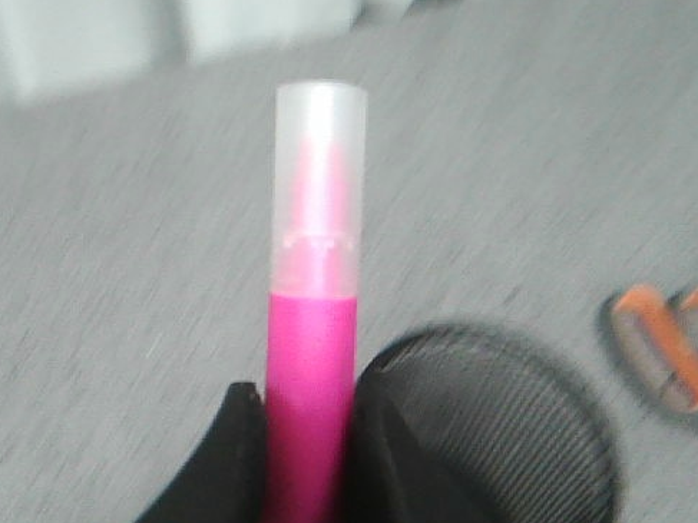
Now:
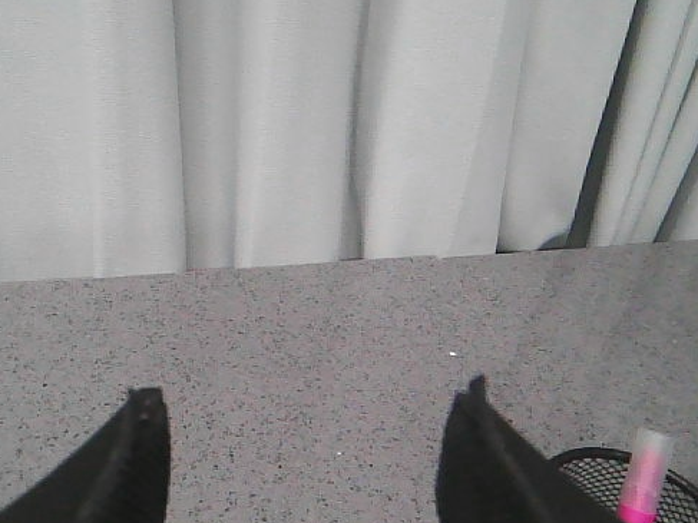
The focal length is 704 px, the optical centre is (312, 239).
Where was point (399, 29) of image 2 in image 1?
out of view
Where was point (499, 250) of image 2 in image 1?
[358, 17]
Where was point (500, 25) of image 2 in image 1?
out of view
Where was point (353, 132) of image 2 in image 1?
out of view
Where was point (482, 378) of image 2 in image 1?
hidden
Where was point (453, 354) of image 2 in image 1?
hidden
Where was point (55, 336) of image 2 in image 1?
out of view
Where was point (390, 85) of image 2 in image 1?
out of view
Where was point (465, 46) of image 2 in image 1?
out of view
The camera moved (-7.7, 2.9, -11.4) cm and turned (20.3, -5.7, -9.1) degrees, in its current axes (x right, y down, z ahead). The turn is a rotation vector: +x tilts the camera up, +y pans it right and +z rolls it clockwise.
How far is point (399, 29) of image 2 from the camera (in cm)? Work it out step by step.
Match in image 1: out of view, so can't triangulate
Depth by eye ≈ 51.3 cm
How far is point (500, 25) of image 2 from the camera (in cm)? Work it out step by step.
Match in image 1: out of view, so can't triangulate
Depth by eye ≈ 50.8 cm
